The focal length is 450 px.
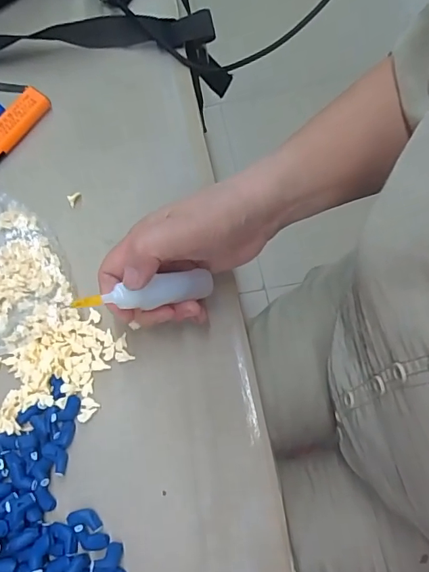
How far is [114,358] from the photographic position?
12.18 inches

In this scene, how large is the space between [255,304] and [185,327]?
0.248m

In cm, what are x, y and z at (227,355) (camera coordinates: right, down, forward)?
(0.6, 5.2, 31.8)

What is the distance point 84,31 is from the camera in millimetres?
431

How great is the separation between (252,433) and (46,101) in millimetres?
334

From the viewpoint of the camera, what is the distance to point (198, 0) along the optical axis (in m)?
2.232

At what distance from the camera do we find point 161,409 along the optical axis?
300 millimetres

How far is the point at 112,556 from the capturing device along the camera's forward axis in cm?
25.7

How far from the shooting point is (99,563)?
25.0 cm

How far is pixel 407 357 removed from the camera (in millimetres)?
249

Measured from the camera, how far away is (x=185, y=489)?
0.279m

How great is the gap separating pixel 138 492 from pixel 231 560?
6.9 centimetres

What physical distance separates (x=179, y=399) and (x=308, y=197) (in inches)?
6.47

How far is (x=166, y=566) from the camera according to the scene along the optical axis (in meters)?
0.259

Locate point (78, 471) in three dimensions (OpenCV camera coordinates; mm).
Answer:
(-91, 122, 278)

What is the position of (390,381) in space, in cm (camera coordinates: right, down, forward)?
(9.8, 5.8, 26.9)
